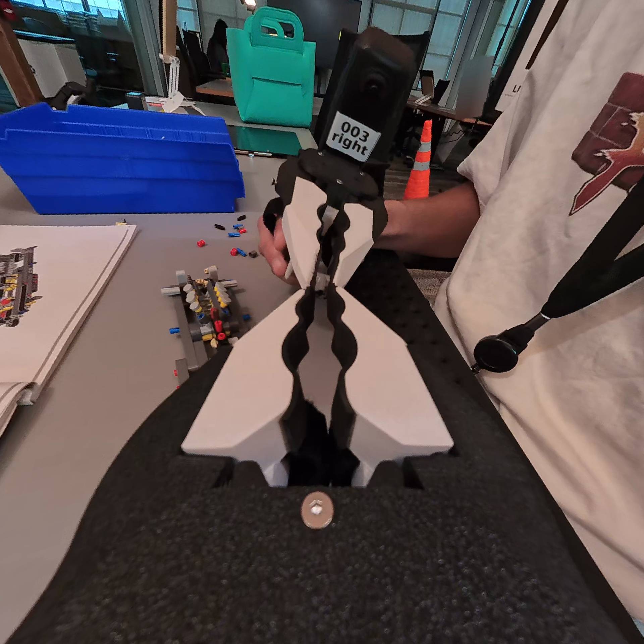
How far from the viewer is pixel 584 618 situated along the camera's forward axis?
41 mm

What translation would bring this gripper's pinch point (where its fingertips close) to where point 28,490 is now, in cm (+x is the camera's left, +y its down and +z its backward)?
(16.7, 11.0, -0.1)

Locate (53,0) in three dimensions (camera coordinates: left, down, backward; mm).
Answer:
(4050, -4845, -4076)

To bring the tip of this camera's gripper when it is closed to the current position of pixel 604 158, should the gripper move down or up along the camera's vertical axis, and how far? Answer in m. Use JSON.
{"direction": "up", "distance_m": 0.107}

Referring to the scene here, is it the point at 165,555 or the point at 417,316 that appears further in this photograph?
the point at 417,316

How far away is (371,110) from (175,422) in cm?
23.9

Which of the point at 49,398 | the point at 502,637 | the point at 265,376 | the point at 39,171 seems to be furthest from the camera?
the point at 39,171

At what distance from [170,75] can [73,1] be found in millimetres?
5922

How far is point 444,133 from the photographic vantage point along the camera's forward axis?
373.3 centimetres

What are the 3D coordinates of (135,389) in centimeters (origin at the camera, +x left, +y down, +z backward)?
(14.1, 5.2, -20.5)

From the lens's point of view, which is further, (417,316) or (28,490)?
(417,316)

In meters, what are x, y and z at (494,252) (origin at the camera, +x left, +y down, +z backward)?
(-0.174, -0.070, -0.272)

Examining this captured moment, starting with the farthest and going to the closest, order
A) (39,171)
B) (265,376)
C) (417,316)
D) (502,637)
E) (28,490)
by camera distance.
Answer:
(39,171) > (417,316) > (28,490) > (265,376) > (502,637)

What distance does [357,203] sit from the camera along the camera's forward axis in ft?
0.694

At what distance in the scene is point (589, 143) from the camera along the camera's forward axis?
210 mm

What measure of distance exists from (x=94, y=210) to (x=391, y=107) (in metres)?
0.430

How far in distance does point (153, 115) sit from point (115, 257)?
347 millimetres

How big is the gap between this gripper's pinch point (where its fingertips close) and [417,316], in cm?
15.7

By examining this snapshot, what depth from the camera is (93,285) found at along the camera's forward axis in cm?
28.1

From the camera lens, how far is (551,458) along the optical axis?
0.215m

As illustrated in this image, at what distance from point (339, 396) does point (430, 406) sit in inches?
0.99

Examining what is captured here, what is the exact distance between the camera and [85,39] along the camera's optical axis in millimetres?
4296

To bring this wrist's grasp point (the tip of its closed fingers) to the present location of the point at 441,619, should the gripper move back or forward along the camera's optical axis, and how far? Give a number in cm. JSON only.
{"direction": "back", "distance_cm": 11.4}

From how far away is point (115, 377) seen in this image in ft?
0.692

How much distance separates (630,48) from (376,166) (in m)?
0.954

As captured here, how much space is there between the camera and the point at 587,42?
8.52 inches

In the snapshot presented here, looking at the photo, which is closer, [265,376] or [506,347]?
[265,376]
